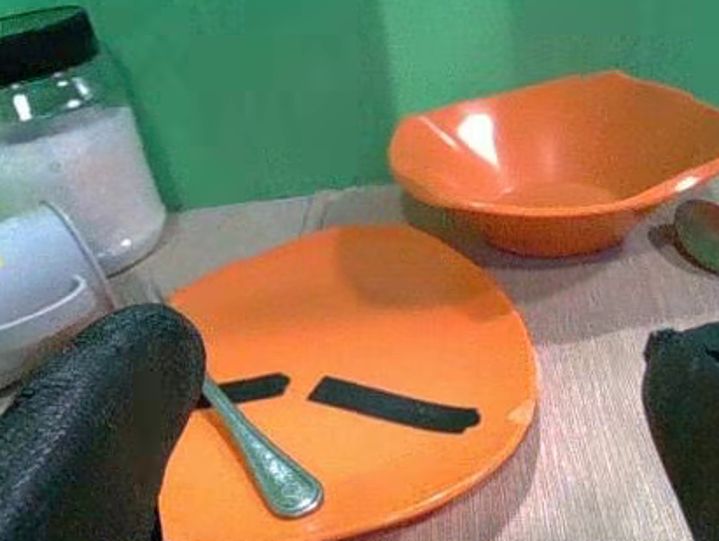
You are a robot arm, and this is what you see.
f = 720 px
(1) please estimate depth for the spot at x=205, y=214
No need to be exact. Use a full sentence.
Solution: In this image, the depth of the spot at x=205, y=214 is roughly 51 cm.
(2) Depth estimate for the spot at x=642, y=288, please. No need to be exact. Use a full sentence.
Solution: From the lens, the spot at x=642, y=288 is about 37 cm away.
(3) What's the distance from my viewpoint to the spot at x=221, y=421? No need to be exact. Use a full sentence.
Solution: The distance between the lens and the spot at x=221, y=421 is 31 cm.
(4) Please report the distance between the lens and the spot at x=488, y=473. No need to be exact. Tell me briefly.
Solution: The scene depth at the spot at x=488, y=473 is 25 cm.
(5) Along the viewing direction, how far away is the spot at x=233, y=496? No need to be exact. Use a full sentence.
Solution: The range from the camera to the spot at x=233, y=496 is 27 cm.
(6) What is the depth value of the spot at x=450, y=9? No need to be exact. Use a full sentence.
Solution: The camera is separated from the spot at x=450, y=9 by 46 cm.
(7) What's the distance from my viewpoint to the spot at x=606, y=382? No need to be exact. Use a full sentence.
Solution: The image puts the spot at x=606, y=382 at a depth of 32 cm.
